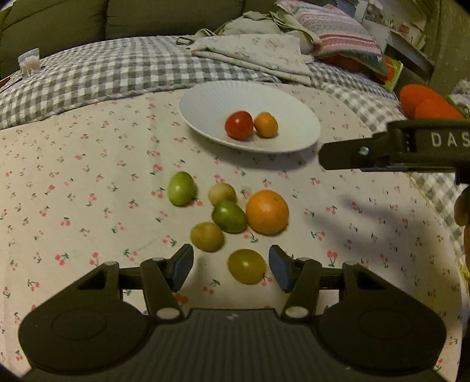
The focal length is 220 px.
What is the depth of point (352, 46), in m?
0.500
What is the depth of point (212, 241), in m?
0.187
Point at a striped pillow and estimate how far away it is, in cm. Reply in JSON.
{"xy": [340, 33], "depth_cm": 50.2}
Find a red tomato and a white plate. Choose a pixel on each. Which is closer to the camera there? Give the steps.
Red tomato: pixel (238, 125), depth ≈ 26.4 cm
White plate: pixel (208, 104), depth ≈ 32.8 cm
Depths: 26.4 < 32.8
Answer: red tomato
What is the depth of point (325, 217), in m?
0.236
